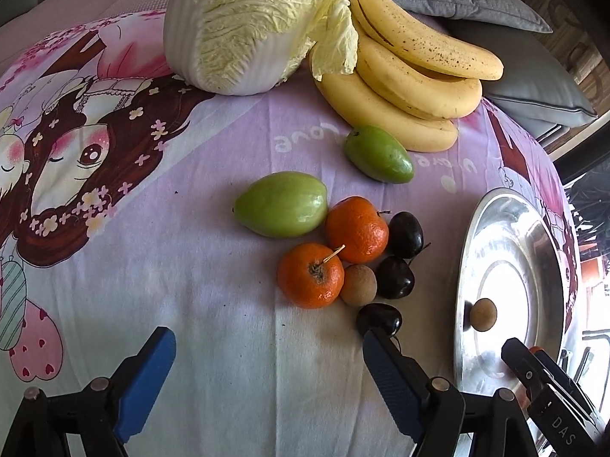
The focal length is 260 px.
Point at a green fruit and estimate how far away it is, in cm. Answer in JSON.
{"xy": [286, 204], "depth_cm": 13.8}
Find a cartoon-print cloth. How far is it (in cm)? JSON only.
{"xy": [82, 225], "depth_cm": 15.1}
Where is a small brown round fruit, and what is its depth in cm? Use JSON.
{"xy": [360, 287], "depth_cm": 14.7}
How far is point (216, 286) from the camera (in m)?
0.153
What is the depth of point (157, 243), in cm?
15.5
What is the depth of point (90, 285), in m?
0.144
